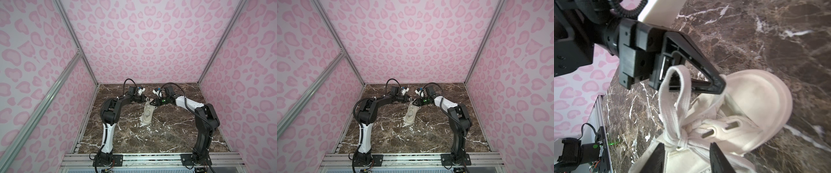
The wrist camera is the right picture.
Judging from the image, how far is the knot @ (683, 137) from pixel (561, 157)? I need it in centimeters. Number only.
43.5
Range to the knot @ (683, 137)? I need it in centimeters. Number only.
12.5
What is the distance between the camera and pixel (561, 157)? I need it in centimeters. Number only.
29.5
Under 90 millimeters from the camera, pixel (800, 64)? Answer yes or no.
No.
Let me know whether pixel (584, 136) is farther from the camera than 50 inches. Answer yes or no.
No.
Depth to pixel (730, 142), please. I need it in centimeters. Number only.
12.9
